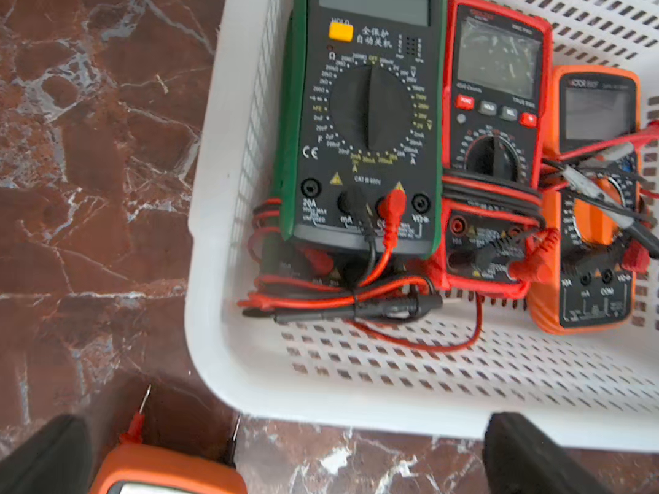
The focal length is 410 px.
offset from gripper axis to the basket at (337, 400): 21 mm right, 59 mm down
